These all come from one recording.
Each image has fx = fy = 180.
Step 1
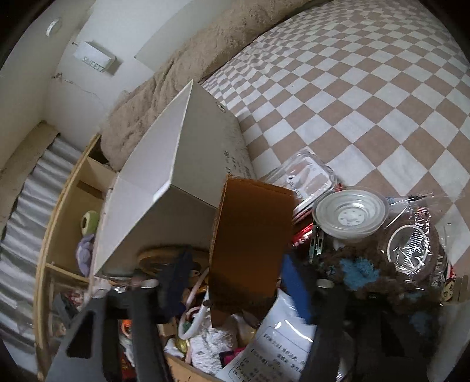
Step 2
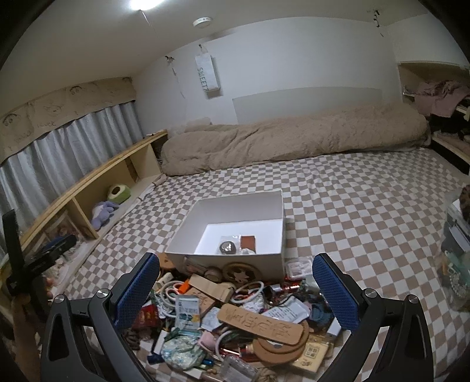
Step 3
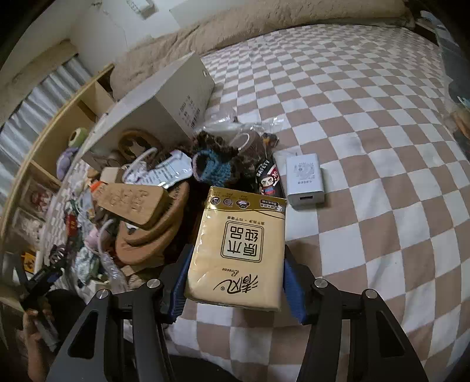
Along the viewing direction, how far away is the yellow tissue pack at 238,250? approximately 9.5 centimetres
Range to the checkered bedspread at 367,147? approximately 16.5 centimetres
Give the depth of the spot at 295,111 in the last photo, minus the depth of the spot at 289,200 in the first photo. 14.6 centimetres
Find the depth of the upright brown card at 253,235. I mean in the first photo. approximately 9.3 centimetres
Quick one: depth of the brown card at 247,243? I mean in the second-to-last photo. approximately 54.3 centimetres
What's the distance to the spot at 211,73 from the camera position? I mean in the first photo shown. approximately 64.2 centimetres
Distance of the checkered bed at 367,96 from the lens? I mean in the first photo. approximately 15.0 centimetres
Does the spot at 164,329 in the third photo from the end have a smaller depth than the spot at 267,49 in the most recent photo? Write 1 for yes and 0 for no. 1
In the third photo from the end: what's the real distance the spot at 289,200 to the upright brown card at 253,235 approximately 2.7 centimetres
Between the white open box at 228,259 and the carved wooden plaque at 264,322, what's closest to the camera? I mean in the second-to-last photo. the carved wooden plaque
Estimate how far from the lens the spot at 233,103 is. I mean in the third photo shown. approximately 32.1 centimetres
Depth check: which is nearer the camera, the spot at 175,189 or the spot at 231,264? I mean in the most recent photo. the spot at 231,264
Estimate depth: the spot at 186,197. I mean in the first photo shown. approximately 11.0 centimetres
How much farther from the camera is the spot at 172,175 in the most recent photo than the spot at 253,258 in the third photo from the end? 9.5 centimetres
